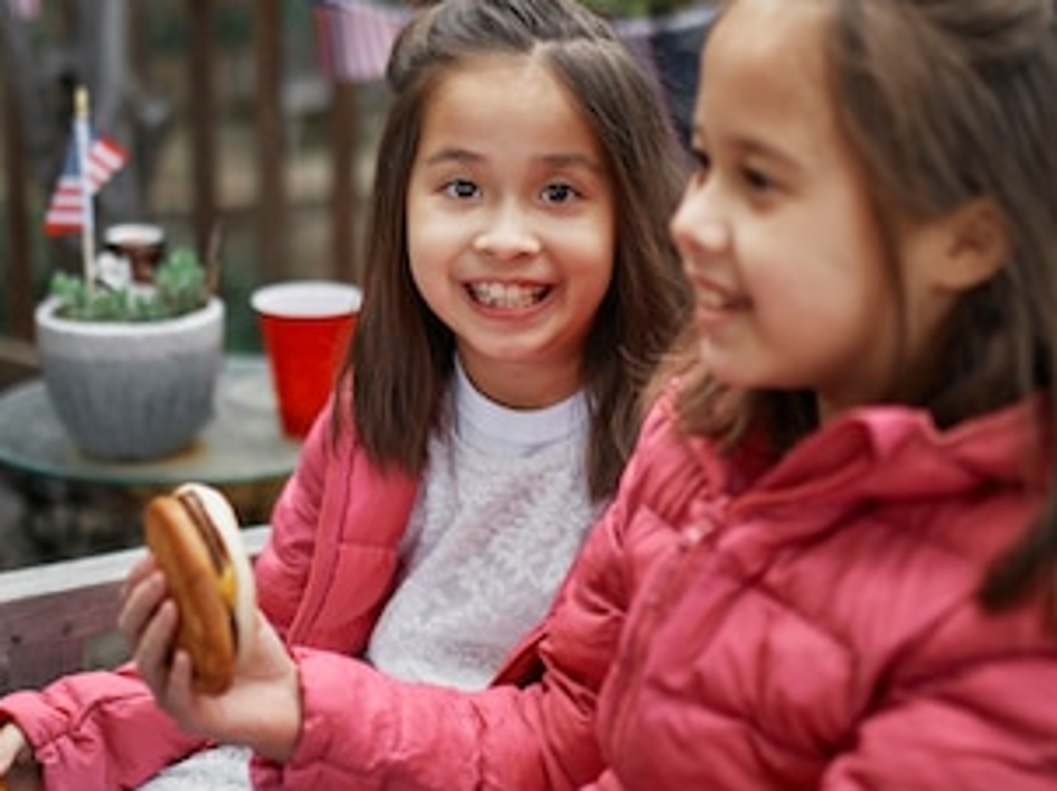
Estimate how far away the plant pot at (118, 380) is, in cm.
265.6
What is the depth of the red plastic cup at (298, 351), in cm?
270.7
